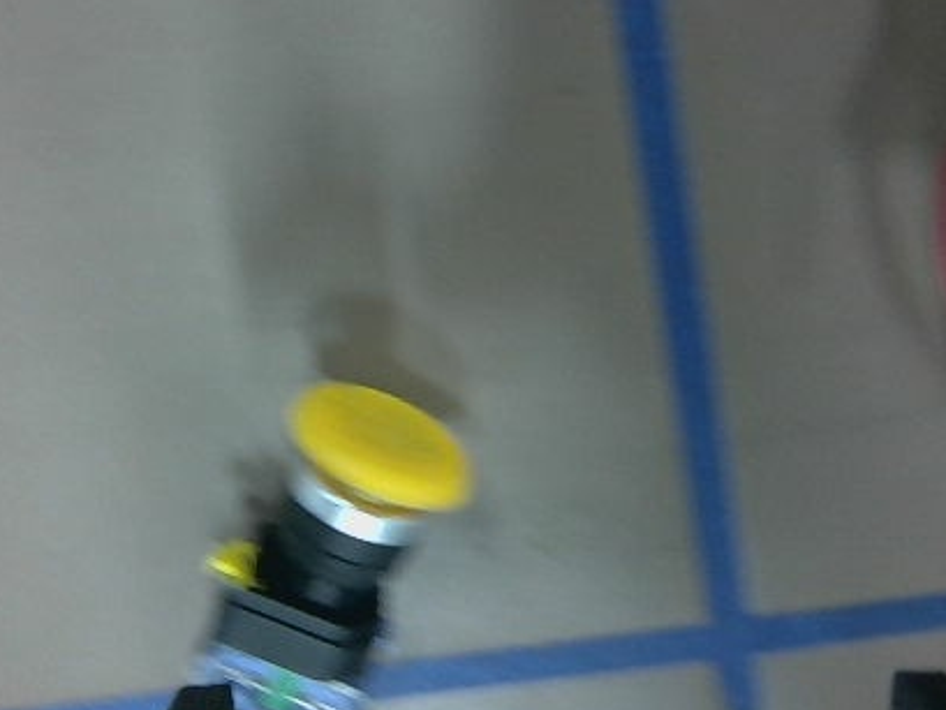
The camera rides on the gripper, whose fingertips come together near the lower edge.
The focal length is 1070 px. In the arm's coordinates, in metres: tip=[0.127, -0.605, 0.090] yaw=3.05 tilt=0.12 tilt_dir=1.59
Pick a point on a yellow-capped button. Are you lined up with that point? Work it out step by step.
Yellow-capped button: pixel (364, 440)
Going straight down, the gripper lands at: (520, 464)
Gap right in the image ≈ -0.035 m
Gap up in the image ≈ 0.014 m
Image right, in the arm's axes = (cos(yaw), sin(yaw)) = (cos(3.05), sin(3.05)) = (-0.996, 0.091)
Image up, in the arm's axes = (-sin(yaw), cos(yaw)) = (-0.091, -0.996)
Move = gap right · image right + gap up · image up = -0.035 · (-0.996, 0.091) + 0.014 · (-0.091, -0.996) = (0.034, -0.017) m
Target = tip + move = (0.127, -0.605) + (0.034, -0.017) = (0.161, -0.622) m
Distance to move = √(0.034² + (-0.017)²) = 0.038 m
Lined up (within 0.02 m)? 0.038 ≥ 0.02, so no
